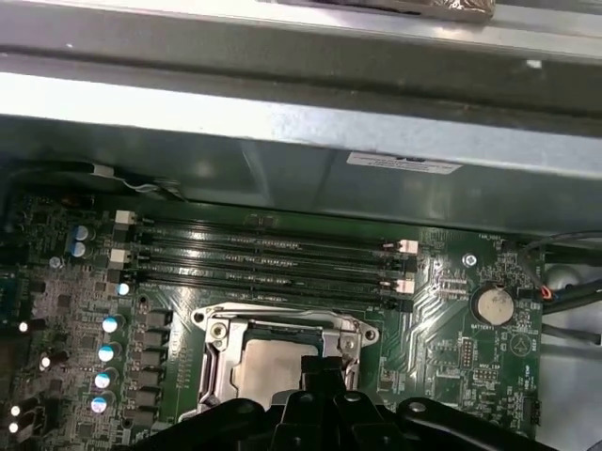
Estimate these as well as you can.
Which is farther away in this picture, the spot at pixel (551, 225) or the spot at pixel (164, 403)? the spot at pixel (164, 403)
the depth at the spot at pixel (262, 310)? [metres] 0.202m
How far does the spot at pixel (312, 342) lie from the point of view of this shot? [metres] 0.198m
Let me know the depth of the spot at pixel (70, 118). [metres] 0.060m
